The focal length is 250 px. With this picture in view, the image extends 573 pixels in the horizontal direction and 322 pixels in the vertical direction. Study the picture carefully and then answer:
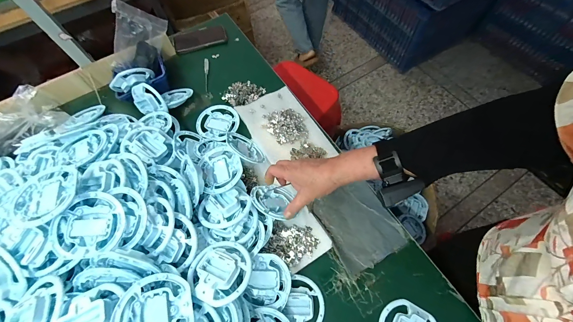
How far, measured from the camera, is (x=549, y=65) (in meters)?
1.565

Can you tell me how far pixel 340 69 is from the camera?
6.166 ft

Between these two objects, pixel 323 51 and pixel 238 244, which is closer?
pixel 238 244

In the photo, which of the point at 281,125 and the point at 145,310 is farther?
the point at 281,125

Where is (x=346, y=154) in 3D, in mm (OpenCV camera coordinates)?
(103, -11, 439)

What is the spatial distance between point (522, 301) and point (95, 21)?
2.492 m

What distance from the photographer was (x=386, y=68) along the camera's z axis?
1.844m

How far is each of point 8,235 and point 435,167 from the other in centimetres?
67.4

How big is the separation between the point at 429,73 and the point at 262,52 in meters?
1.249

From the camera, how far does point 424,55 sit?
1.758 m

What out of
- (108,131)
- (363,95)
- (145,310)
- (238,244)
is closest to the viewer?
(145,310)

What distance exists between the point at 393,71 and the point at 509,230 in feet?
5.418

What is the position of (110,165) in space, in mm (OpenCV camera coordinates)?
(-323, 8, 469)

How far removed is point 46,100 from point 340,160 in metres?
0.804

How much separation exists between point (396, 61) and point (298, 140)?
59.65 inches

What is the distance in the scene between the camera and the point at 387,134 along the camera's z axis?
1065 millimetres

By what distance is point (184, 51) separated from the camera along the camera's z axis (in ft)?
2.641

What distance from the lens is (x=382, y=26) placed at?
5.744ft

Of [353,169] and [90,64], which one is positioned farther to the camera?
[90,64]

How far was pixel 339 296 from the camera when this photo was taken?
0.488 meters

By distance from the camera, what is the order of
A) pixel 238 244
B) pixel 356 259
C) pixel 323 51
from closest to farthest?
1. pixel 238 244
2. pixel 356 259
3. pixel 323 51

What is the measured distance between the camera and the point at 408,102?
5.603 ft

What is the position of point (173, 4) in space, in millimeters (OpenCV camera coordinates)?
(-638, -886, 1441)
